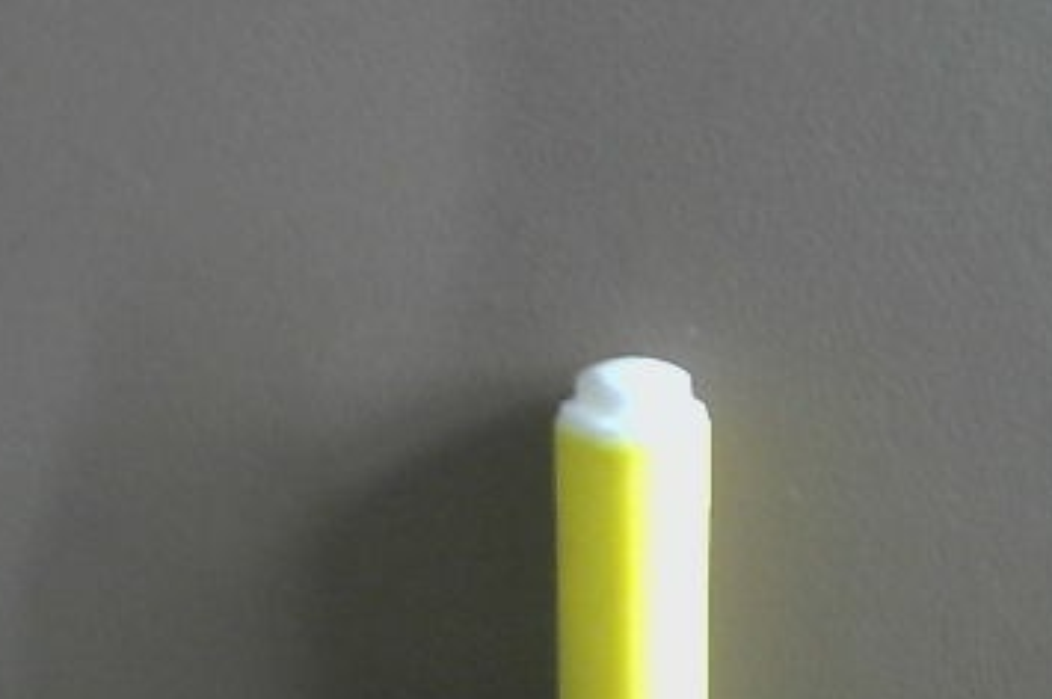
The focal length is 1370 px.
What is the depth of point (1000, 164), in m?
0.148
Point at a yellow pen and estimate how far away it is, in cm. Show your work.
Pixel: (635, 682)
Opposite edges: (558, 651), (706, 651)
Apparent size = 706 - 558 = 148 px
Real size: about 1.6 cm
Depth = focal length * real size / apparent size = 1370 * 1.6 / 148 = 14.8 cm
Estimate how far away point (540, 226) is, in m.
0.150
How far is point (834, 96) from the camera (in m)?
0.148
